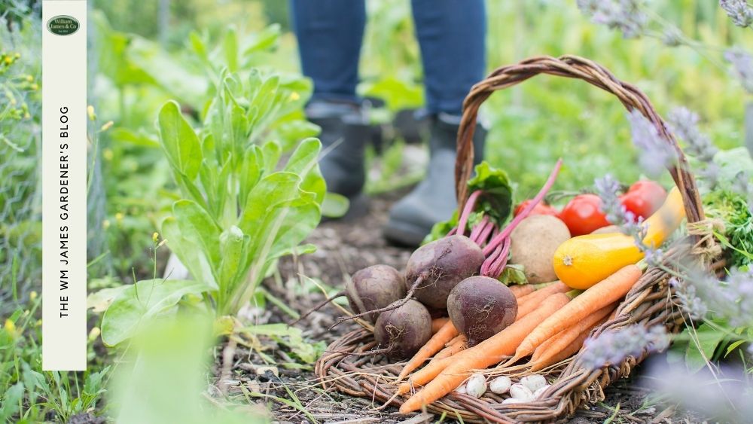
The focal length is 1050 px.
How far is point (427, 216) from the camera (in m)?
1.617
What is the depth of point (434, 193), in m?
1.651
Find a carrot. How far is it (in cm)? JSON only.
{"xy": [483, 355], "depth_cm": 109.1}
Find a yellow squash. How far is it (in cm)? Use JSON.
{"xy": [614, 247], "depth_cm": 113.1}
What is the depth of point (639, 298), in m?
1.068
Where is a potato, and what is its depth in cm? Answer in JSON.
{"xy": [538, 245], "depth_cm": 119.7}
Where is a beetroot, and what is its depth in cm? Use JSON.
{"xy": [442, 268], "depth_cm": 112.9}
